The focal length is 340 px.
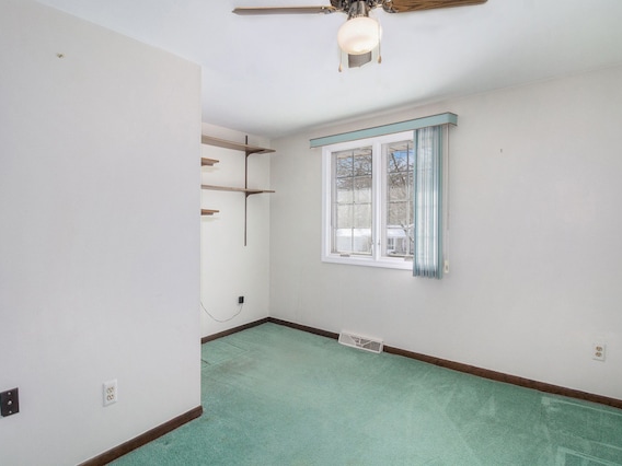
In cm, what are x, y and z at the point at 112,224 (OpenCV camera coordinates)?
(-111, -5, 187)

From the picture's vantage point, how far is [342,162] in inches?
152

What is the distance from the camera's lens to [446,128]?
299 cm

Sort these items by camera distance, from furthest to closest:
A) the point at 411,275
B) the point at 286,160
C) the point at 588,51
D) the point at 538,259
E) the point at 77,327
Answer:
1. the point at 286,160
2. the point at 411,275
3. the point at 538,259
4. the point at 588,51
5. the point at 77,327

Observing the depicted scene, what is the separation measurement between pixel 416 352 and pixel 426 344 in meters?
0.14

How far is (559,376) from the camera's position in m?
2.55

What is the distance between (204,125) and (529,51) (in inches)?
114

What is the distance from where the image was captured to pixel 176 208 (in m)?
2.18

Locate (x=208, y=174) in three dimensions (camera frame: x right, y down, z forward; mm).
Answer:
(-1116, -637, 3669)

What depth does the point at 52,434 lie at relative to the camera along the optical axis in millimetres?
1626

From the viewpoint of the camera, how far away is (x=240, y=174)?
4018 mm

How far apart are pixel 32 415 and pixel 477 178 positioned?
10.8 ft

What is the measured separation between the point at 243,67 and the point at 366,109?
1345 millimetres

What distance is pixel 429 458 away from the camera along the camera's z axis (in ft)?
6.10

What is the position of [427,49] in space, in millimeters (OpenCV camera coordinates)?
(714, -1127, 2108)

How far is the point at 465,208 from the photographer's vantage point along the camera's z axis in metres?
2.95

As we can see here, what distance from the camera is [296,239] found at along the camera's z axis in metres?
4.15

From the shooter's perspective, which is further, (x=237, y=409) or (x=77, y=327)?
(x=237, y=409)

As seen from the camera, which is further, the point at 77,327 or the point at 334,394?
the point at 334,394

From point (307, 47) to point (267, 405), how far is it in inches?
93.4

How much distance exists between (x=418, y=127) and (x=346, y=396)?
2.33 metres

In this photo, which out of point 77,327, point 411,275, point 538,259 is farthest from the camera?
point 411,275

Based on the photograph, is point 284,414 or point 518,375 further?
point 518,375
